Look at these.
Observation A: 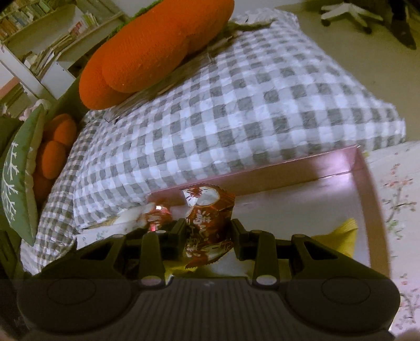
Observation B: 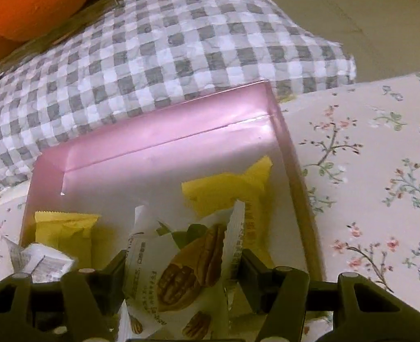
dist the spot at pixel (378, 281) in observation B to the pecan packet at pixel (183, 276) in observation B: 162mm
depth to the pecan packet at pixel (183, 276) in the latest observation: 110mm
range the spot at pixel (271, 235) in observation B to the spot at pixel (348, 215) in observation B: 64mm
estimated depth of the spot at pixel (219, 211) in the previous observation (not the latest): 129mm
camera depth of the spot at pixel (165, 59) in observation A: 231mm
